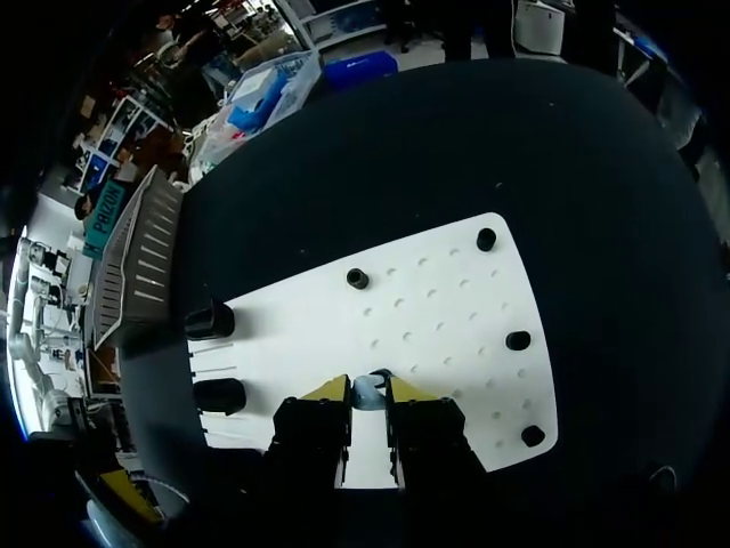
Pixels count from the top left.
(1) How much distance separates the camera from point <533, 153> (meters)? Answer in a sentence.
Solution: The depth of point <533, 153> is 0.141 m.
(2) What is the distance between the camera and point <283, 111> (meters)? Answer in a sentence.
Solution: Relative to the camera, point <283, 111> sits at a depth of 0.383 m.
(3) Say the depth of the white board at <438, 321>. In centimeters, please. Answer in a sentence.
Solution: The white board at <438, 321> is at a depth of 13.2 cm.
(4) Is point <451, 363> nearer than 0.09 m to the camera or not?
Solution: No.
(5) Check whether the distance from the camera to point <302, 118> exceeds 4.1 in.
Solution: Yes.
